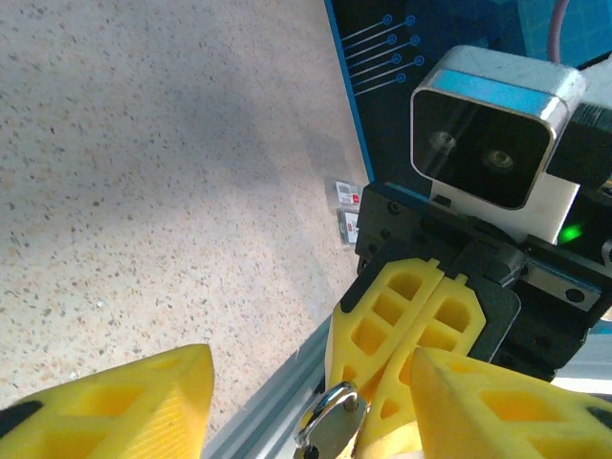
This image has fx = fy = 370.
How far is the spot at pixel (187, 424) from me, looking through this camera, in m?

It's about 0.073 m away.

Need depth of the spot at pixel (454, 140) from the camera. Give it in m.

Close to 0.119 m.

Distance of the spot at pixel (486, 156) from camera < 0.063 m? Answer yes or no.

No.

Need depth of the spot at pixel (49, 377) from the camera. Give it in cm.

It's about 19.5 cm away.

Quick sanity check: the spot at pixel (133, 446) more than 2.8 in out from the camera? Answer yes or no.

No.

